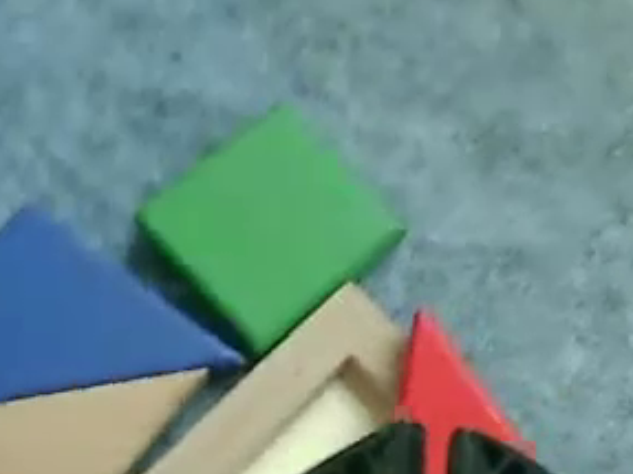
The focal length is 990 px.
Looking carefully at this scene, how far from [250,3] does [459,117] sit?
4.8 cm

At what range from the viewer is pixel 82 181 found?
0.20 m

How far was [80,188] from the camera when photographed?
0.20 meters

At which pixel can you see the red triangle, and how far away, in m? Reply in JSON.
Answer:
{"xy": [462, 397], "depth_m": 0.171}

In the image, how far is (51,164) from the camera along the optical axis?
0.20 m

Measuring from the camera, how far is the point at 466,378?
173mm

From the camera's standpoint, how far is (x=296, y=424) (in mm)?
176

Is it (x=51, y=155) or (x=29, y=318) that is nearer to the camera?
(x=29, y=318)

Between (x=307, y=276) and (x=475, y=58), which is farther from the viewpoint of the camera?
(x=475, y=58)

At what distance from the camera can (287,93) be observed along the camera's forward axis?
0.20 metres

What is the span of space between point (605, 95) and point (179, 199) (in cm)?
8.7

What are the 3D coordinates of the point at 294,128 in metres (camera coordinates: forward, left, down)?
(0.188, 0.004, -0.020)

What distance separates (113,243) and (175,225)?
0.053 ft

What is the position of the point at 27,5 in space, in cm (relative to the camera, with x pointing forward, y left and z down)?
(20.9, 5.5, -4.5)

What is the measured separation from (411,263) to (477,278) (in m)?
0.01

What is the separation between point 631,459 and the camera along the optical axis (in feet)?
0.57

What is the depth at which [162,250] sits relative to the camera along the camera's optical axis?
0.18 meters
